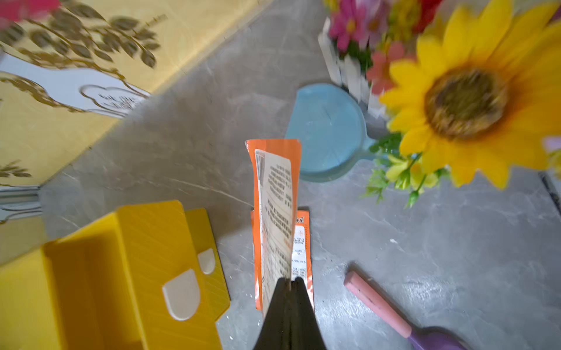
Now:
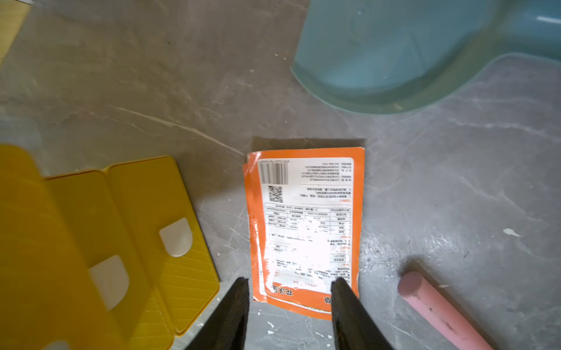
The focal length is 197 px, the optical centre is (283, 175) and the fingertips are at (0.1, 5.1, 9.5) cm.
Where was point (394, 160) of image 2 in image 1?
[333, 205]
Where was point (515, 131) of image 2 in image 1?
[382, 189]
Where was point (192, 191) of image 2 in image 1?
[216, 231]
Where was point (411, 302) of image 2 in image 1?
[350, 288]
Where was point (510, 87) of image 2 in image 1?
[375, 170]
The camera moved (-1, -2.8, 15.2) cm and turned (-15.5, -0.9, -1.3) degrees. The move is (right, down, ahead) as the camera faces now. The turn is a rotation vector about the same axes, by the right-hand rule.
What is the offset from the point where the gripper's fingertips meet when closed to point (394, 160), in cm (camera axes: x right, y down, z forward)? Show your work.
Same point in image 1: (333, 205)
Lens distortion: small
Corrected for the turn = (333, 205) rotated by (15.5, 0.9, 1.3) degrees = (336, 153)
Parallax in x = 336 - 394 = -58 px
Pixels from centre = 336 - 283 = 53 px
Depth = (focal length * move right - pixels from centre * move ahead) / parallax = (197 * (-1) - 53 * 15.2) / (-58) = (-197 - 805.6) / (-58) = -1002.6 / (-58) = 17.3 cm
Right of the camera = (x - centre x) * depth / focal length = (394 - 283) * 17.3 / 197 = 9.7 cm
Down from the camera = (y - centre y) * depth / focal length = (160 - 175) * 17.3 / 197 = -1.3 cm
From the fingertips = (right, down, depth) - fingertips = (9.7, -1.3, 17.3) - (0.1, 5.1, 9.5) = (9.6, -6.4, 7.8) cm
Between the fingers? no
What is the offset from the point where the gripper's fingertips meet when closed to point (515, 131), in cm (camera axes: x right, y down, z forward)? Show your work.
Same point in image 1: (382, 189)
Lens distortion: small
Corrected for the turn = (382, 189) rotated by (15.5, 0.9, 1.3) degrees = (388, 137)
Parallax in x = 388 - 515 = -127 px
Pixels from centre = 388 - 283 = 105 px
Depth = (focal length * move right - pixels from centre * move ahead) / parallax = (197 * (-1) - 105 * 15.2) / (-127) = (-197 - 1596) / (-127) = -1793 / (-127) = 14.1 cm
Right of the camera ~ 16.7 cm
Down from the camera ~ -3.0 cm
From the fingertips = (right, down, depth) - fingertips = (16.7, -3.0, 14.1) - (0.1, 5.1, 9.5) = (16.6, -8.1, 4.6) cm
Between the fingers? no
